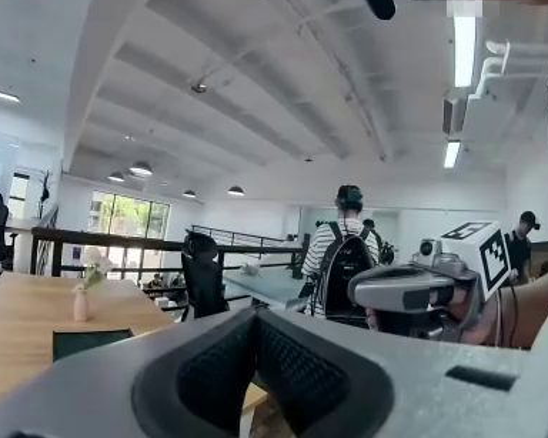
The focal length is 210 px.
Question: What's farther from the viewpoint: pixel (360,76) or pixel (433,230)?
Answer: Pixel (433,230)

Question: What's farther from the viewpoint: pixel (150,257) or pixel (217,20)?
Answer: Pixel (150,257)

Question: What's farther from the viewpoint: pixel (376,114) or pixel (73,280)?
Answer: Pixel (376,114)

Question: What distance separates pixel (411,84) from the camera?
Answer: About 2.70m

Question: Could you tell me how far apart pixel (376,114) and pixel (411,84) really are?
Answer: About 0.86m

